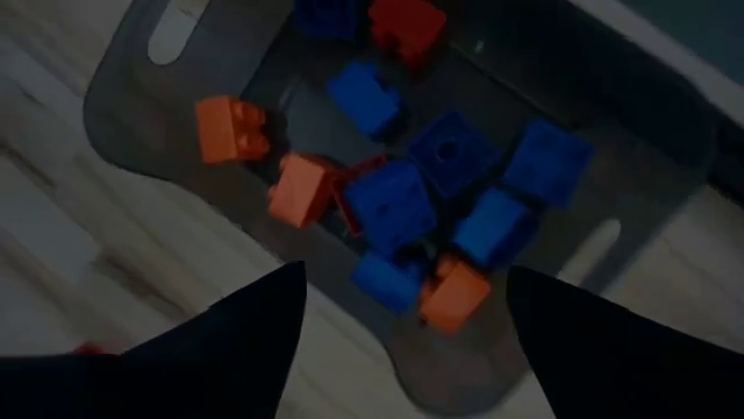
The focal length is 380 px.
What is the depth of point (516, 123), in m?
0.193
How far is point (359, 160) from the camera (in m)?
0.212
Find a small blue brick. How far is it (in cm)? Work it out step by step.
Position in the image: (453, 155)
Edges: (430, 125), (474, 178)
Span in pixels = sqrt((474 - 430)^2 + (178 - 125)^2) = 69 px
Actual span: about 3.3 cm
Distance from the camera = focal length * actual span / span in pixels = 380 * 3.3 / 69 = 18.2 cm
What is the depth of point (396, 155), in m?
0.206
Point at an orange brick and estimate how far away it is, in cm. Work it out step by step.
Position in the image: (230, 120)
Edges: (199, 132), (263, 125)
Span in pixels = sqrt((263 - 199)^2 + (132 - 125)^2) = 64 px
Actual span: about 3.2 cm
Distance from the camera = focal length * actual span / span in pixels = 380 * 3.2 / 64 = 19.0 cm
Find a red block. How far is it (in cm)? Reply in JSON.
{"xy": [409, 22], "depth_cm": 16.8}
